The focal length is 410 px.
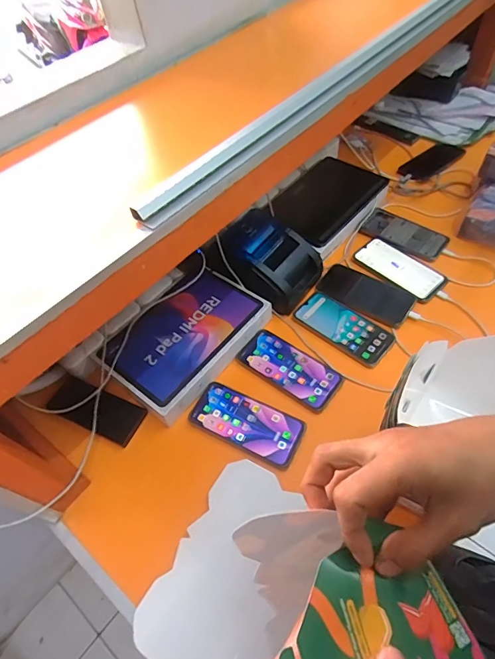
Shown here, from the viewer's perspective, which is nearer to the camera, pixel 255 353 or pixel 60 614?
pixel 255 353

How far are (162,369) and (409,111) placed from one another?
0.987 meters

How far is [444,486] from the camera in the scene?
226 mm

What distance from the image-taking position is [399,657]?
21.7 centimetres

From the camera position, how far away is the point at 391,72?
66.4 centimetres

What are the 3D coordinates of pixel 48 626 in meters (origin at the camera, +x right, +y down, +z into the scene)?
(-0.609, 0.911, 1.243)

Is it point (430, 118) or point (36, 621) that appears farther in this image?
point (36, 621)

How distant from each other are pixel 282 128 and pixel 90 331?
33.7cm

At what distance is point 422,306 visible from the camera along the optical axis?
72.8 cm

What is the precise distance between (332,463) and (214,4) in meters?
0.933

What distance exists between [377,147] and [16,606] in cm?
164.7

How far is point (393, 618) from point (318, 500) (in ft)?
0.244

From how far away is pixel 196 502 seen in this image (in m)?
0.570

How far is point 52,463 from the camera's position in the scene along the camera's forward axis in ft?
1.870

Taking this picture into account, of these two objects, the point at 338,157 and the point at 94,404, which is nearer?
the point at 94,404

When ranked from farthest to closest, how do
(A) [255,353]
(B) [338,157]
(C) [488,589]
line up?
(B) [338,157], (A) [255,353], (C) [488,589]

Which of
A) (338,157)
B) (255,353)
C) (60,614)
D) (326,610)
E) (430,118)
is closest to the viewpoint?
(326,610)

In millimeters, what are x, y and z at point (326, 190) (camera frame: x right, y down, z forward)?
(171, -303, 884)

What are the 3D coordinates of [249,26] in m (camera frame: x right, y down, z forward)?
(0.003, -0.631, 0.844)

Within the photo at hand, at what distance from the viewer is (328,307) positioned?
744 mm

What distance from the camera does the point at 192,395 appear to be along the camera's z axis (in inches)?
25.32

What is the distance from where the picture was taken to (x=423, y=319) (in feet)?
2.338

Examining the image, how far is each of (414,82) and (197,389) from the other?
998mm
